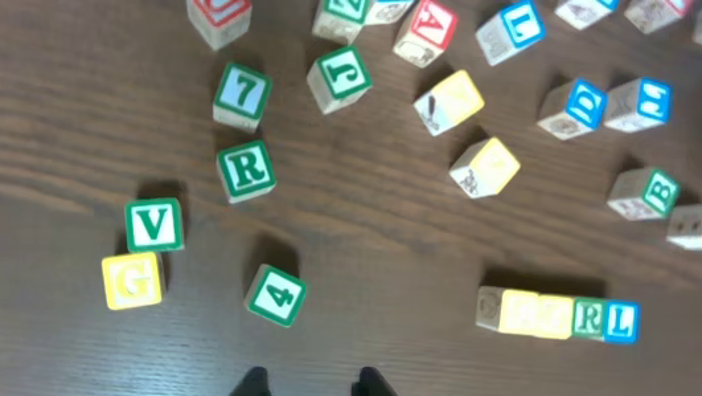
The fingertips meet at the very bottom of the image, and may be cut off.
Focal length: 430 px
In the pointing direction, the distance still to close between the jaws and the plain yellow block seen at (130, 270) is 14.4 cm.
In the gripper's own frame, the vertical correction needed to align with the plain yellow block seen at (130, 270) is 5.4 cm down.
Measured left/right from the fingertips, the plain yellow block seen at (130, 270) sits 10.3 cm to the left.
